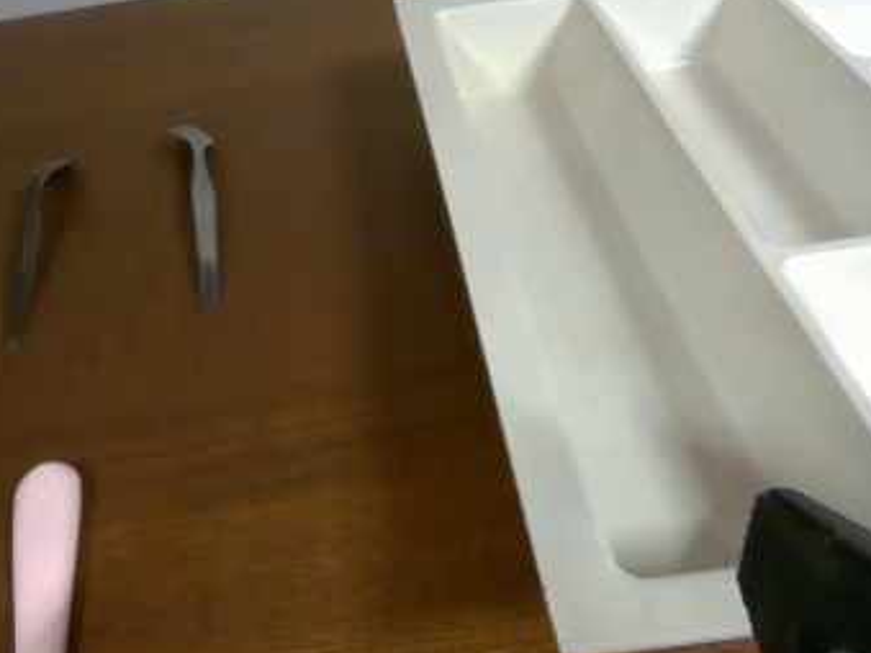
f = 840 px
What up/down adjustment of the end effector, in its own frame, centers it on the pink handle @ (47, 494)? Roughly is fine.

12 cm down.

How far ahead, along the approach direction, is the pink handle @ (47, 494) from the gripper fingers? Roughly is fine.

Roughly 14 cm.

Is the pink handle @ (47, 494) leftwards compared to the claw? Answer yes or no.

Yes.

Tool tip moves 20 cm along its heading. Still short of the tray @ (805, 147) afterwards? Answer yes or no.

Yes.

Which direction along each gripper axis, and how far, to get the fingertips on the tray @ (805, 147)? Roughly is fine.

19 cm to the right; 5 cm down; 27 cm forward.

